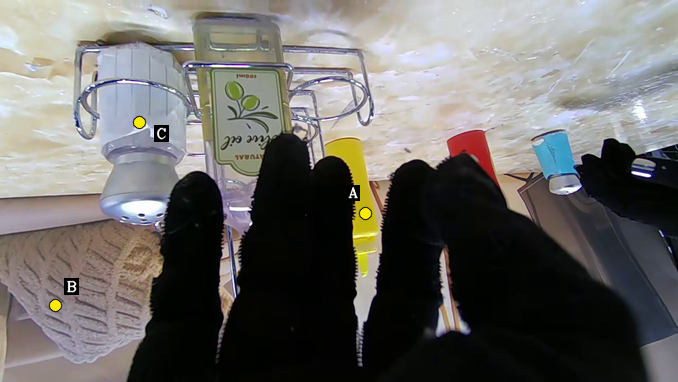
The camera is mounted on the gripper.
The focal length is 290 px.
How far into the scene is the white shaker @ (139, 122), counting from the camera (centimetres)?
The camera is 14.0 cm from the white shaker @ (139, 122).
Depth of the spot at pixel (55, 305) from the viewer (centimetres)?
Close to 32.7 cm.
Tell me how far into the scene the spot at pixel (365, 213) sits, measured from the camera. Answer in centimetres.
It's roughly 32.3 cm from the lens.
